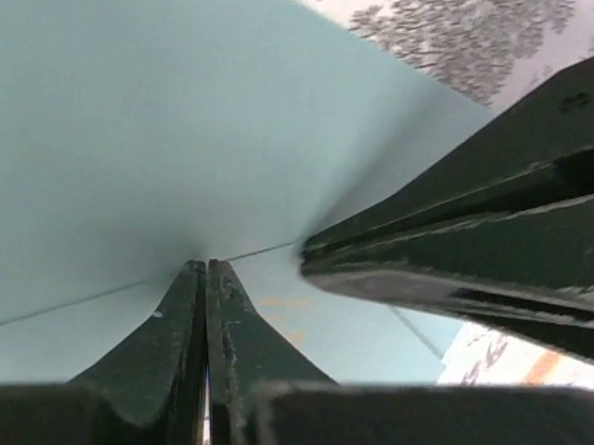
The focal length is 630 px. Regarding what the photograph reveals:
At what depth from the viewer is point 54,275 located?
0.412 ft

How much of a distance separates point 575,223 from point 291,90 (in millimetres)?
63

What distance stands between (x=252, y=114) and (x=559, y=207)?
64mm

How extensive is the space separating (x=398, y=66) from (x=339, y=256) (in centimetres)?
5.0

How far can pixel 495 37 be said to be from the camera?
182 millimetres

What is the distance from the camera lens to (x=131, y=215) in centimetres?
13.1

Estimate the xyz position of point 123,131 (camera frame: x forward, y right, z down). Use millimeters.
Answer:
(120, -34, -18)

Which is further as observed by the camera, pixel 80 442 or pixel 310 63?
pixel 310 63

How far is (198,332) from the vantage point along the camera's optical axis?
10.4 cm

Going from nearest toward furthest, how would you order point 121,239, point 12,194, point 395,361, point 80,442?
point 80,442, point 12,194, point 121,239, point 395,361

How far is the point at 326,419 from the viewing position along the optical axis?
0.108 feet

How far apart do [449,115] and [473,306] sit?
0.056 m

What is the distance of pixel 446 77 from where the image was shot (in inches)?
6.96

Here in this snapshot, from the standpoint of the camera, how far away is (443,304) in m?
0.163

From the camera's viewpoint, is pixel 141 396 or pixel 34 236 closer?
pixel 141 396

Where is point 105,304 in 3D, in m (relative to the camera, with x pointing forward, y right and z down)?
(0.139, -0.043, 0.019)

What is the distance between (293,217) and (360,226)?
18mm

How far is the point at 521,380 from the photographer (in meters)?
0.350

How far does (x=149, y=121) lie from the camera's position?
0.401 ft

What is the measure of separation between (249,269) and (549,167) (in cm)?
7.3

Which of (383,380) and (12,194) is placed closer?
(12,194)

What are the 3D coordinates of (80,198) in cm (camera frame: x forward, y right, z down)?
(12.1, -4.3, -0.5)

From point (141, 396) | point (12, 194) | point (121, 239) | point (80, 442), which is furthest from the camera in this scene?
point (121, 239)
